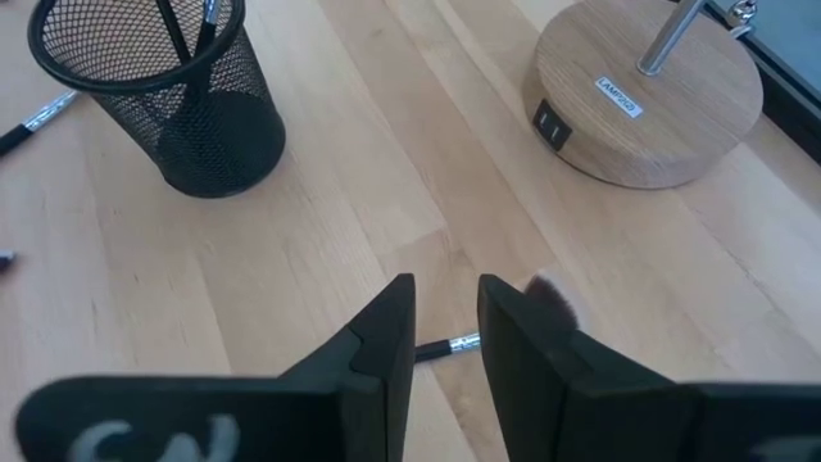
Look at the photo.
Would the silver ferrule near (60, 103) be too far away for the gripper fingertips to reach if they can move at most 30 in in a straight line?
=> No
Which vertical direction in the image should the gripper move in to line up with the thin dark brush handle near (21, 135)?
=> Up
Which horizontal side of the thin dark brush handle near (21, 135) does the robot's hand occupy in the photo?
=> Right
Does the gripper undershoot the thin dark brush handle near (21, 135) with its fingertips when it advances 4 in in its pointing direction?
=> Yes
